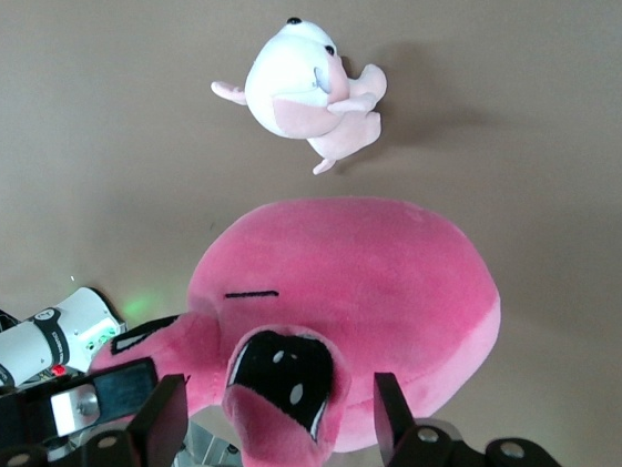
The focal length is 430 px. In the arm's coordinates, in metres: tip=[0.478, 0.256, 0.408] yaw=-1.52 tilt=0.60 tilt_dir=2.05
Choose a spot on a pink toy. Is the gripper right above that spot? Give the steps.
Pink toy: pixel (318, 294)
Going straight down, the gripper lands at: (299, 367)
Offset right in the image ≈ -0.016 m, after correcting for the viewing angle (in raw pixels, the point is right of the landing spot)
Offset up in the image ≈ 0.010 m
Image right, in the arm's axes = (cos(yaw), sin(yaw)) = (cos(-1.52), sin(-1.52)) = (0.051, -0.999)
Image up, in the arm's axes = (-sin(yaw), cos(yaw)) = (0.999, 0.051)
Move = offset right × image right + offset up × image up = -0.016 × (0.051, -0.999) + 0.010 × (0.999, 0.051) = (0.009, 0.016) m
New position = tip + move = (0.478, 0.256) + (0.009, 0.016) = (0.487, 0.272) m
Length of the move = √(0.009² + 0.016²) = 0.018 m
Lined up (within 0.02 m)? 0.018 < 0.02, so yes
